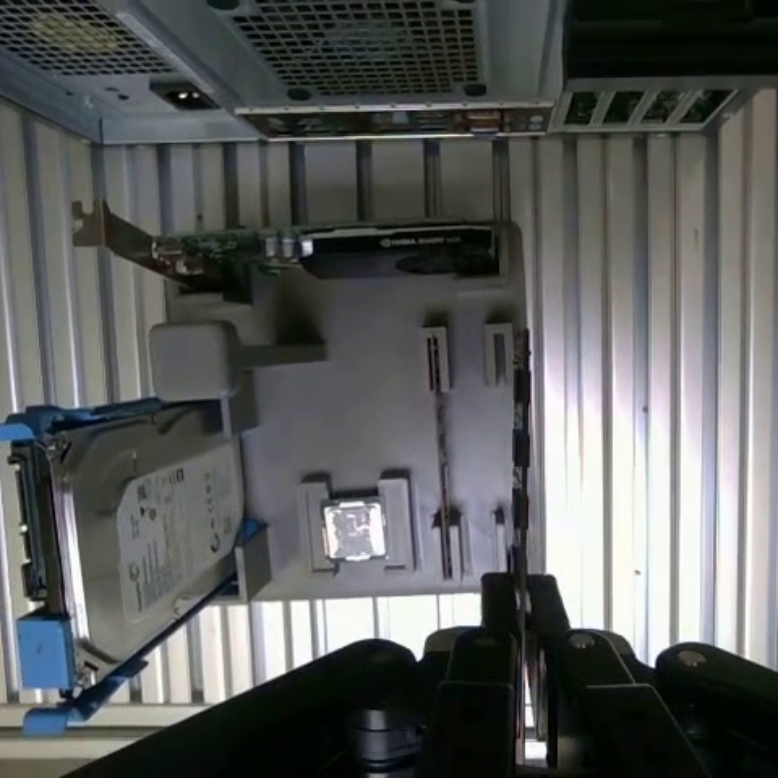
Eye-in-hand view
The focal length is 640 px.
Width of the small square chip please. Give it in inches. Answer: about 1.4 inches
Does the blue-framed hard drive or the small square chip sit farther from the camera? Answer: the small square chip
What is the true 3D distance from the small square chip @ x=355, y=529 to the grey holder @ x=346, y=407, in inches? Answer: about 2.7 inches
